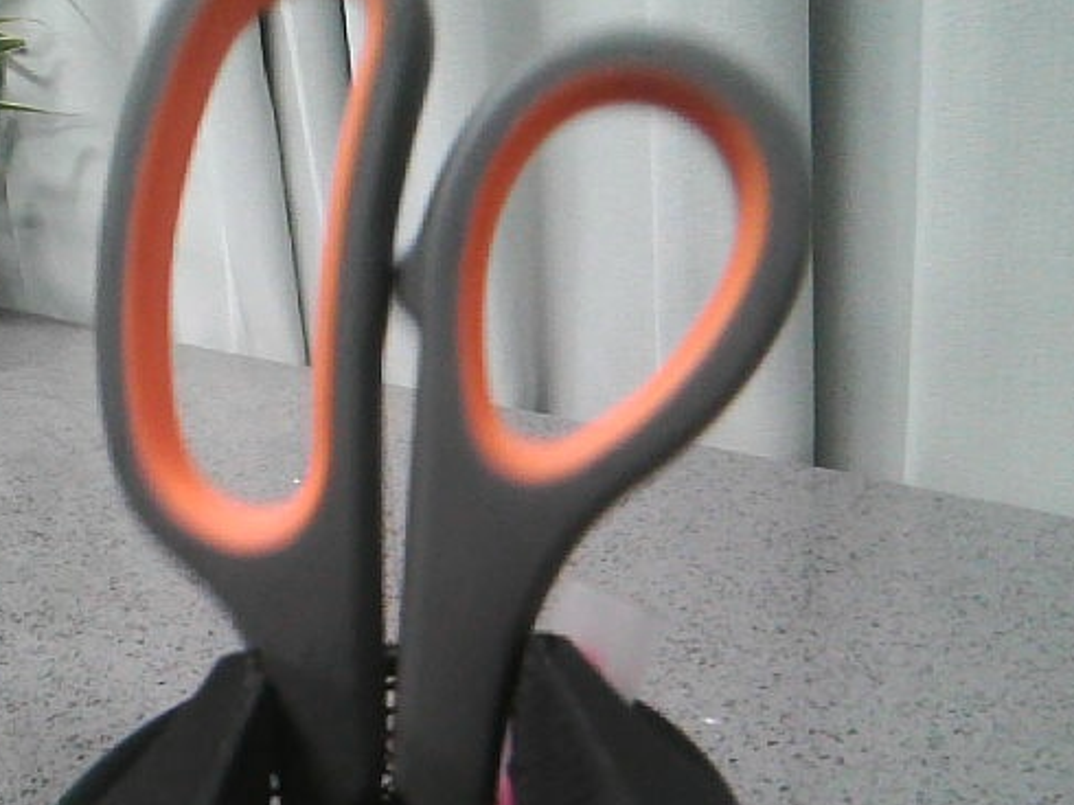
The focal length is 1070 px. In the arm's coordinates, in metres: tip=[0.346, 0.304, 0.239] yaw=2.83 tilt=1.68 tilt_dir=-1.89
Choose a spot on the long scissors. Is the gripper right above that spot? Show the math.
Long scissors: pixel (432, 499)
Going straight down, the gripper lands at: (402, 723)
Gap right in the picture ≈ 0.005 m
Gap up in the picture ≈ -0.010 m, after correcting for the viewing angle (in raw pixels, the point is above the landing spot)
Picture right, in the arm's axes = (cos(yaw), sin(yaw)) = (cos(2.83), sin(2.83)) = (-0.952, 0.307)
Picture up, in the arm's axes = (-sin(yaw), cos(yaw)) = (-0.307, -0.952)
Move = gap right × picture right + gap up × picture up = 0.005 × (-0.952, 0.307) + (-0.010) × (-0.307, -0.952) = (-0.002, 0.011) m
Target = tip + move = (0.346, 0.304) + (-0.002, 0.011) = (0.344, 0.315) m
Length of the move = √((-0.002)² + 0.011²) = 0.011 m
Lined up (within 0.02 m)? 0.011 < 0.02, so yes
